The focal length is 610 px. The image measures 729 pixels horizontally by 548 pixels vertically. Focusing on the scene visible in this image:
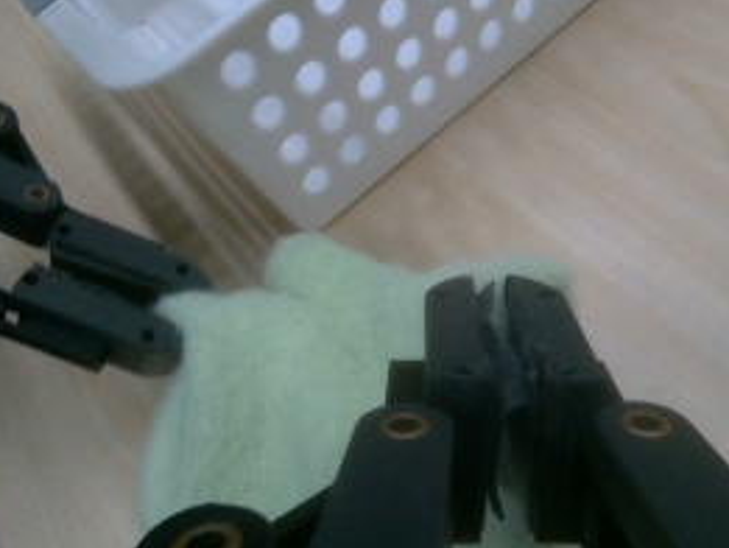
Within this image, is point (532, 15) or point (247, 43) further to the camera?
point (532, 15)

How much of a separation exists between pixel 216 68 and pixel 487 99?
10.2cm

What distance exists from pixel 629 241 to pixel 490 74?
79 millimetres

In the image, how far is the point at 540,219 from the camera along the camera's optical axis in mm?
183

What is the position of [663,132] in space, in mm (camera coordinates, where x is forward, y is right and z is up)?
(180, 93, 44)

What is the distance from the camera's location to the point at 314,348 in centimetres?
13.5

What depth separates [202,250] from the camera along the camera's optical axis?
231mm

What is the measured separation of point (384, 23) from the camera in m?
0.169

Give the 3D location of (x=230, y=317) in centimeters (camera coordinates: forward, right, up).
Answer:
(14.2, -3.0, -1.0)

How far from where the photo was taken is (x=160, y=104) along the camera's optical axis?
286 millimetres

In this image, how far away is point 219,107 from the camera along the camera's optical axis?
158 millimetres

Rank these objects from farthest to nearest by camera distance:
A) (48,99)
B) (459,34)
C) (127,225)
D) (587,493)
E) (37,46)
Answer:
1. (37,46)
2. (48,99)
3. (127,225)
4. (459,34)
5. (587,493)

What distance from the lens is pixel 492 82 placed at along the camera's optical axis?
0.694ft

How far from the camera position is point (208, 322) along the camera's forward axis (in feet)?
0.456

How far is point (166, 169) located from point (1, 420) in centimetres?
11.1

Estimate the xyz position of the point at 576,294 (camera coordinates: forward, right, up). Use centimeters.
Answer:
(16.7, 6.0, -0.6)

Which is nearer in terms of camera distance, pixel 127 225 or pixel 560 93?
pixel 560 93

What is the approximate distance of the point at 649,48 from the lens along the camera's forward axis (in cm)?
19.8

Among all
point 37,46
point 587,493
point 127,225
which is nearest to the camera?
point 587,493

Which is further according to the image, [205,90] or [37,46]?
[37,46]

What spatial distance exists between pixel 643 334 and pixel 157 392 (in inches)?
6.01

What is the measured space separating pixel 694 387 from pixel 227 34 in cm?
14.0

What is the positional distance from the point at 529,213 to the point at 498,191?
0.54 inches
